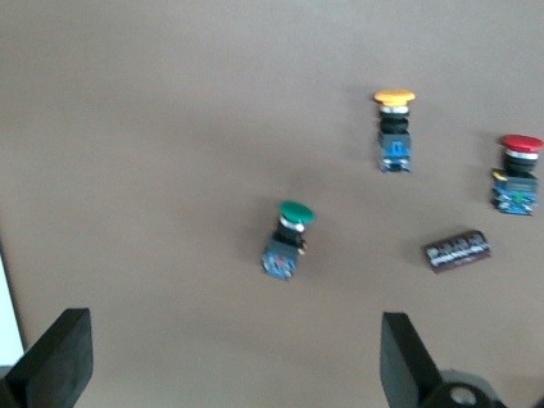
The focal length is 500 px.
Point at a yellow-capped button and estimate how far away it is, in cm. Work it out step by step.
Position in the image: (391, 98)
Endpoints: (374, 98), (415, 98)
Size in pixels = 415 - 374 = 41 px
Actual size ≈ 3.9 cm
Distance = focal length * actual size / size in pixels = 500 * 3.9 / 41 = 47.6 cm
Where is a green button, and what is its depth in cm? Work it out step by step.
Position in the image: (298, 213)
Endpoints: (280, 205), (312, 221)
Size in pixels = sqrt((312 - 280)^2 + (221 - 205)^2) = 36 px
Actual size ≈ 3.8 cm
Distance = focal length * actual size / size in pixels = 500 * 3.8 / 36 = 52.8 cm
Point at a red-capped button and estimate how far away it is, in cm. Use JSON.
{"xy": [520, 143], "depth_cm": 49.5}
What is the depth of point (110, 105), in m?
0.546
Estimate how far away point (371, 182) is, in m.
0.538
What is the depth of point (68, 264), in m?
0.584
